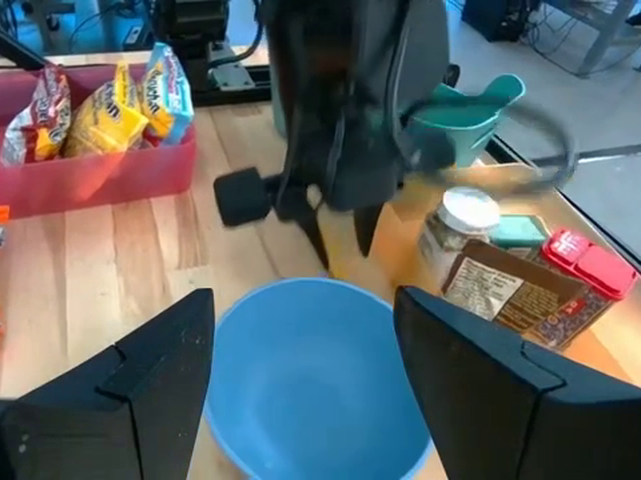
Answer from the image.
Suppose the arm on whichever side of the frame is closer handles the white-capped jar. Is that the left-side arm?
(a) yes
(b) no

b

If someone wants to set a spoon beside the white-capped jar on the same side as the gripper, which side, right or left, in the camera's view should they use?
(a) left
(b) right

a

